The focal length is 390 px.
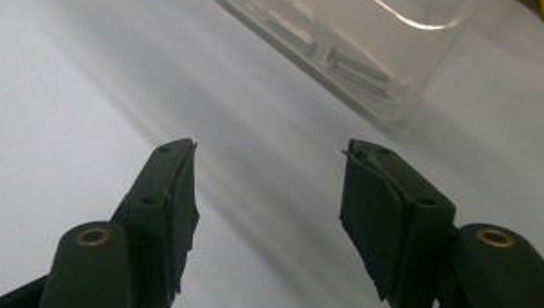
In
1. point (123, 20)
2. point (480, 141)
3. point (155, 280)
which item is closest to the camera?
point (155, 280)

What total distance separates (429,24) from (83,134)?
161mm

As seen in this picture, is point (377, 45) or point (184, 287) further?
point (377, 45)

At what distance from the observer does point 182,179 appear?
8.7 cm

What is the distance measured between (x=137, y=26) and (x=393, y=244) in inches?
6.29

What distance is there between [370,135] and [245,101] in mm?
54

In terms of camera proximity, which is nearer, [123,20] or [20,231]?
[20,231]

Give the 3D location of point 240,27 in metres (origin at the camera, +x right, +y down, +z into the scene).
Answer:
(-0.015, -0.059, 0.184)

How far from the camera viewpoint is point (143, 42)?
18.1 cm

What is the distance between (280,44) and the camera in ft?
0.59

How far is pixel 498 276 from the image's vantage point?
6.2 cm

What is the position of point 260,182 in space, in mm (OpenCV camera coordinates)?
(-5, 12, 157)

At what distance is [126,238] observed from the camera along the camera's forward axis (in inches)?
2.66

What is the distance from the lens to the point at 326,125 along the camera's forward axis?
166mm

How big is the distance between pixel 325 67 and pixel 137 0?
0.10 metres

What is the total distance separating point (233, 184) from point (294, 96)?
4.7 centimetres

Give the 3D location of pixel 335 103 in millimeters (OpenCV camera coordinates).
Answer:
(27, -21, 169)

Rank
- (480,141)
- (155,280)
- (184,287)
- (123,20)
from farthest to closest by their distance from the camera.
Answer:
1. (123,20)
2. (480,141)
3. (184,287)
4. (155,280)

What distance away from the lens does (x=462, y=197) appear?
0.508 feet

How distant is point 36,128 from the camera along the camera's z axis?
0.17 meters

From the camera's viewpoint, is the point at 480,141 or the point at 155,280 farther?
the point at 480,141

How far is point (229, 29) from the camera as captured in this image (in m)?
0.18

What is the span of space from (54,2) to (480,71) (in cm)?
20.3
